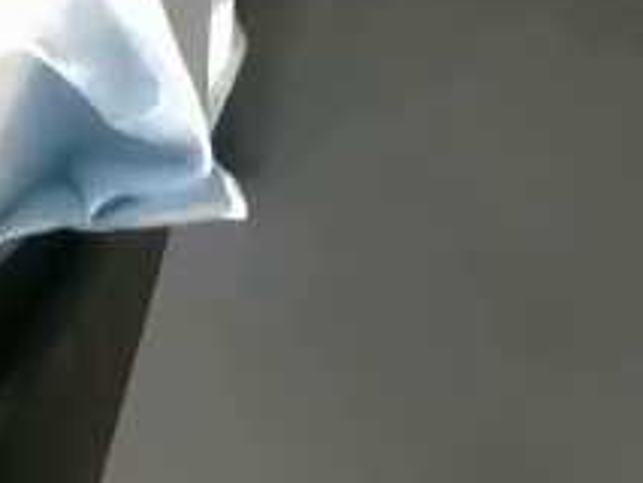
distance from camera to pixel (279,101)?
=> ~200 mm.
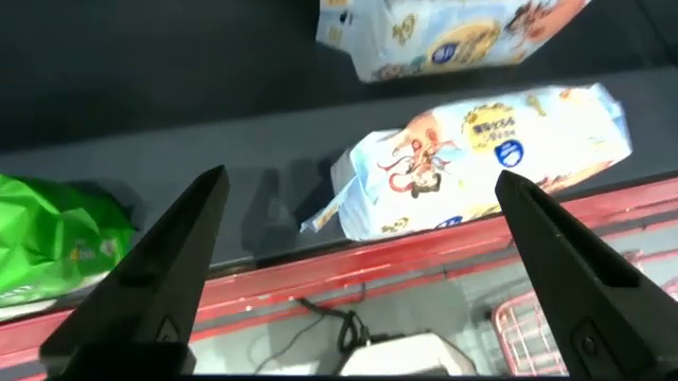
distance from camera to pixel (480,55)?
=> ~348 mm.
